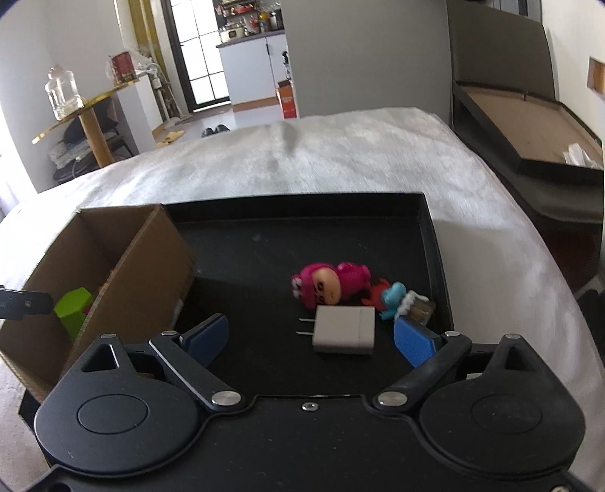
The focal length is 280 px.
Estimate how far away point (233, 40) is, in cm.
196.2
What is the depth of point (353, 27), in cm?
108.7
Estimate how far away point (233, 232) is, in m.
0.32
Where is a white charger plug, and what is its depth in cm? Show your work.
Position in the image: (346, 335)
Opposite edges: (313, 328), (374, 331)
Span in pixels = √((374 − 313)² + (331 − 328)²) = 61 px
Real span ≈ 4.4 cm
Depth = focal length × real span ÷ span in pixels = 280 × 4.4 ÷ 61 = 20.2 cm
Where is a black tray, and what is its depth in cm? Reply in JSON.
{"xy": [302, 235], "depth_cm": 30.1}
